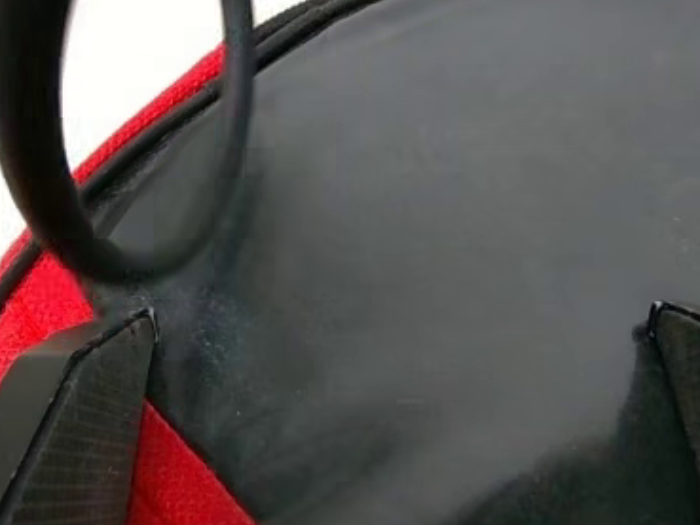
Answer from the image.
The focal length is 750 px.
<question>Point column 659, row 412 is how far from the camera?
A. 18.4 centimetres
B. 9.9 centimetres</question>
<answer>B. 9.9 centimetres</answer>
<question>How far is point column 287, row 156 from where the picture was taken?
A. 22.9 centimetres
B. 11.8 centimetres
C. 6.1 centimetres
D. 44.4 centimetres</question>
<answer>B. 11.8 centimetres</answer>
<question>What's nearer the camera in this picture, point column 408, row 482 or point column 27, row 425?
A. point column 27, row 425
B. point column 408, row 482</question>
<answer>A. point column 27, row 425</answer>
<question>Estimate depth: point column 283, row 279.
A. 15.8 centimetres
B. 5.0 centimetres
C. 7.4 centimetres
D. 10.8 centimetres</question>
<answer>D. 10.8 centimetres</answer>
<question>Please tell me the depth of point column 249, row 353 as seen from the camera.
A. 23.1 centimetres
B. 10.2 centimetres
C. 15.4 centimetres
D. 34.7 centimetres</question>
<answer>B. 10.2 centimetres</answer>
